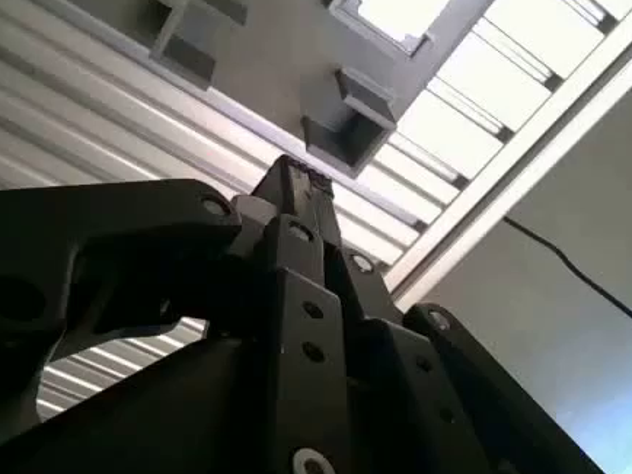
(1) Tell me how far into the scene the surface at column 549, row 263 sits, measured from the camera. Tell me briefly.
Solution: Depth: 149.1 centimeters.
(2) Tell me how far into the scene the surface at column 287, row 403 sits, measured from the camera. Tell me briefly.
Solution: Depth: 7.0 centimeters.
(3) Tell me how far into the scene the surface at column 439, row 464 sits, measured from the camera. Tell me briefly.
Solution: Depth: 7.2 centimeters.
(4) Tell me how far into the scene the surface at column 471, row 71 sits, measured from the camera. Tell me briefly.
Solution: Depth: 33.5 centimeters.
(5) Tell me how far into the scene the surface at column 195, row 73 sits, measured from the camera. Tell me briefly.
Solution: Depth: 27.9 centimeters.
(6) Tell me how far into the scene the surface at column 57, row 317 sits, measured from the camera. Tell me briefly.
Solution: Depth: 6.8 centimeters.
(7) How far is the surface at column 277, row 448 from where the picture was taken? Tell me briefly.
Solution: Depth: 6.3 centimeters.
